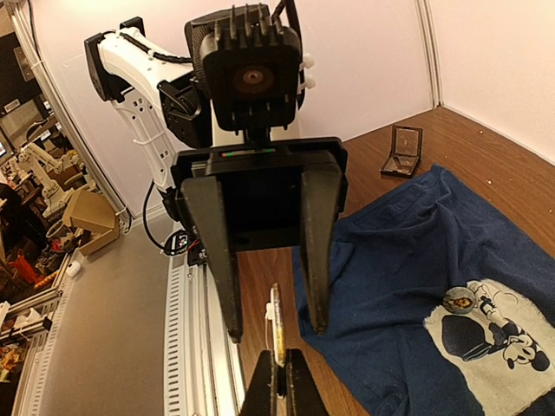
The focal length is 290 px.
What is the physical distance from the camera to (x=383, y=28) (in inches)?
26.42

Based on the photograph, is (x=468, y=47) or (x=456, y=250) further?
(x=468, y=47)

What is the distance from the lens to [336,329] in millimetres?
356

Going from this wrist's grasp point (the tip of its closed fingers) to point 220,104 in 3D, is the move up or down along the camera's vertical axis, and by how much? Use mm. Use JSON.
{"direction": "up", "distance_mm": 98}

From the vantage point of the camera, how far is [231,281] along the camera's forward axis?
0.122 meters

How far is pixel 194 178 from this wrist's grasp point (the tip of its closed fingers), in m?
0.097

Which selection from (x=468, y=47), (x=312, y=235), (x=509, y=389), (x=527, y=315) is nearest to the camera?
(x=312, y=235)

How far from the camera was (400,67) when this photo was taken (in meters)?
0.742

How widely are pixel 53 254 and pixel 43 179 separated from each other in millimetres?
1846

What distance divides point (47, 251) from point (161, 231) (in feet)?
9.333

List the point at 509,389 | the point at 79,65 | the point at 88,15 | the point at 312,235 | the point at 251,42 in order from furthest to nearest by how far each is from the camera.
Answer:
the point at 79,65
the point at 88,15
the point at 509,389
the point at 312,235
the point at 251,42

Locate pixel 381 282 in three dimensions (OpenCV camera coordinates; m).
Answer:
(0.142, 0.110, 0.392)

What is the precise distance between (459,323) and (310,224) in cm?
30.1

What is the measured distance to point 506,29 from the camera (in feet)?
1.430

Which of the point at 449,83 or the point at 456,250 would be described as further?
the point at 449,83

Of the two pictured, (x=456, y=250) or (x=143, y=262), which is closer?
(x=456, y=250)

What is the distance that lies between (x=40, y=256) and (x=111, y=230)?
8.944 ft

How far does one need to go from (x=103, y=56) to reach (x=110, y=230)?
536mm

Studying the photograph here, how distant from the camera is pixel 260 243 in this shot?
186 mm

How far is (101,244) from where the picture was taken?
72.6 centimetres

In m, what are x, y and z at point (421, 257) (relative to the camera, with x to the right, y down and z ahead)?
(0.207, 0.078, 0.401)

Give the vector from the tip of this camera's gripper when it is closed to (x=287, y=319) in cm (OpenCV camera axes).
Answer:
(0.6, 10.9, 31.0)

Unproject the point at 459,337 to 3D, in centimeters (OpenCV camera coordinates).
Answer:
(21.4, 16.0, 28.7)

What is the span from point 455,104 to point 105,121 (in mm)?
981

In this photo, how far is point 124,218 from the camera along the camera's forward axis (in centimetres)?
77.4

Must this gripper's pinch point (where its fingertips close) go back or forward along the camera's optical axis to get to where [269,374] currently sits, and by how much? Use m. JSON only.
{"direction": "back", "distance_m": 0.018}

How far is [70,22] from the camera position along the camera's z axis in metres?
0.472
